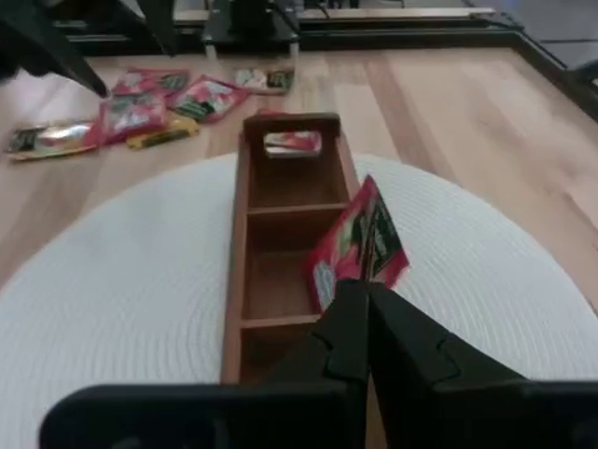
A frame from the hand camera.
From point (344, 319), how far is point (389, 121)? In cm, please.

35.4 cm

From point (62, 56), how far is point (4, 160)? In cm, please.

17.8 cm

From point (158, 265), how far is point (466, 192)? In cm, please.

23.6 cm

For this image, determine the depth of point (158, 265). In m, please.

0.269 m

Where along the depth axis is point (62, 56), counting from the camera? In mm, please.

243 mm

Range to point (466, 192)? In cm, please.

31.7 cm

